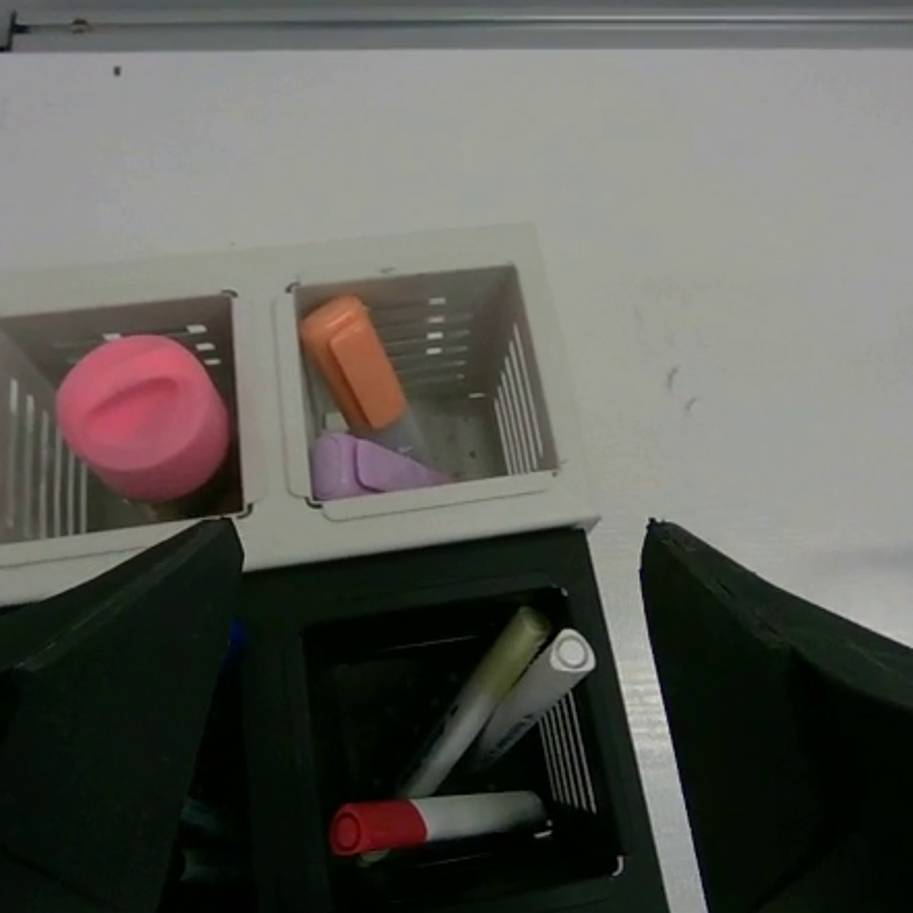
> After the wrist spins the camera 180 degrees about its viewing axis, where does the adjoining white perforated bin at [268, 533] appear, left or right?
right
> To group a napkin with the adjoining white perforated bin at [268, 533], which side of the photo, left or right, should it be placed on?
left
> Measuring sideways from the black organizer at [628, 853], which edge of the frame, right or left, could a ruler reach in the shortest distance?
right
